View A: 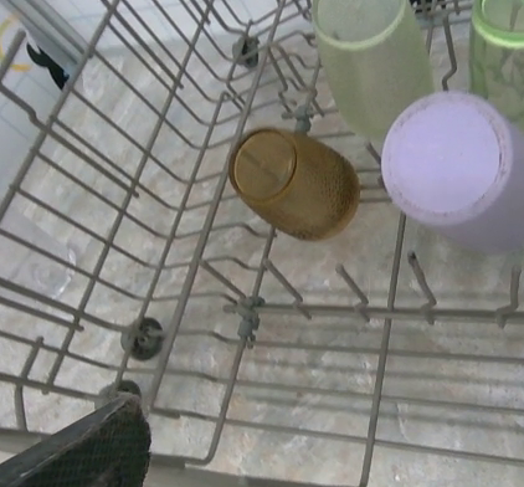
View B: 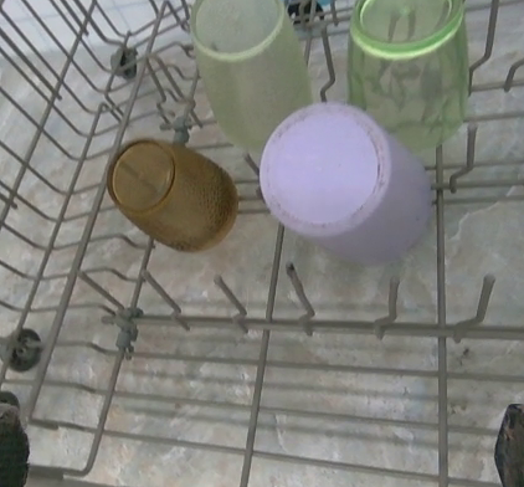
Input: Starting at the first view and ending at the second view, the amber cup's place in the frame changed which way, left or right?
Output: left
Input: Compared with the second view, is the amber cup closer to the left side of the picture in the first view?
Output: no
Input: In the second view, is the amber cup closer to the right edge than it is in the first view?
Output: no
